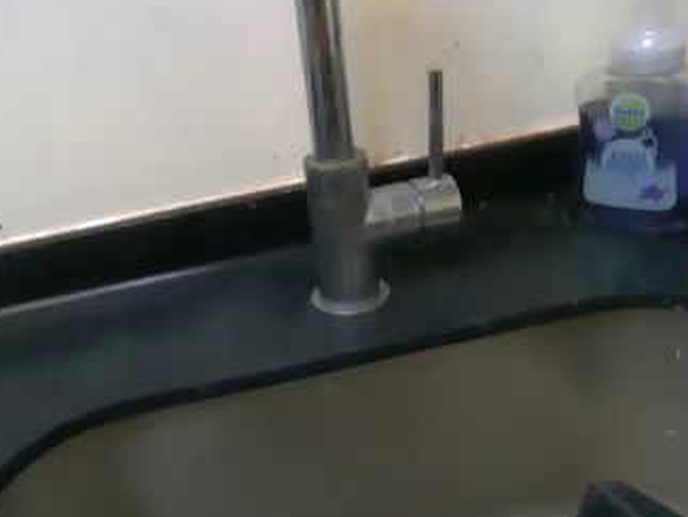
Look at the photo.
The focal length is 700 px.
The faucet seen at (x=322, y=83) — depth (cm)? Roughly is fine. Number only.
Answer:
38
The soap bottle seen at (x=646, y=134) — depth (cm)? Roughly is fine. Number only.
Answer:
47
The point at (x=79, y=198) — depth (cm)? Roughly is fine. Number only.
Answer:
47
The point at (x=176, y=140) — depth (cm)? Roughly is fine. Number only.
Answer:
47
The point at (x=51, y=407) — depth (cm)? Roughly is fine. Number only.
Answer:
37
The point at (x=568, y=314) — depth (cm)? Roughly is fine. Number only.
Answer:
43
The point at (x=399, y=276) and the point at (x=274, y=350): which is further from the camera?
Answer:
point at (x=399, y=276)
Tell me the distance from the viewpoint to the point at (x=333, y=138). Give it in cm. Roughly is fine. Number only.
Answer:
39
